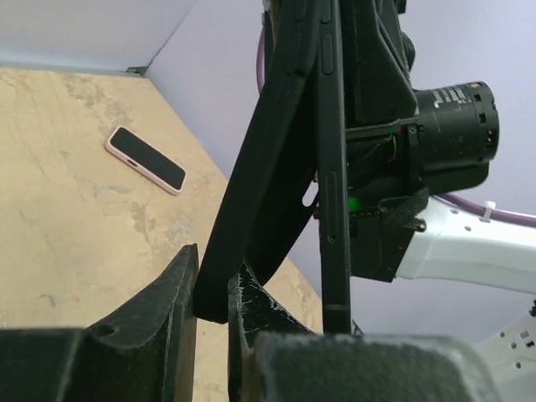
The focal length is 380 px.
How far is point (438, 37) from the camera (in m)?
0.609
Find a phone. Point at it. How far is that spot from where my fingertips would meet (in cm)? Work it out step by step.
Where the fingertips would meet: pixel (212, 257), depth: about 14.8 cm
Phone: pixel (127, 146), depth: about 64.3 cm
Ahead = object depth - fingertip depth = 64.3 - 14.8 = 49.5 cm
Right of the fingertips: about -17.2 cm
Down from the fingertips: about -10.8 cm
Distance = sqrt(ahead^2 + right^2 + down^2) = sqrt(49.5^2 + (-17.2)^2 + (-10.8)^2) = 53.5 cm
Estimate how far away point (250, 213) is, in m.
0.113
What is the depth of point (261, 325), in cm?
7.8
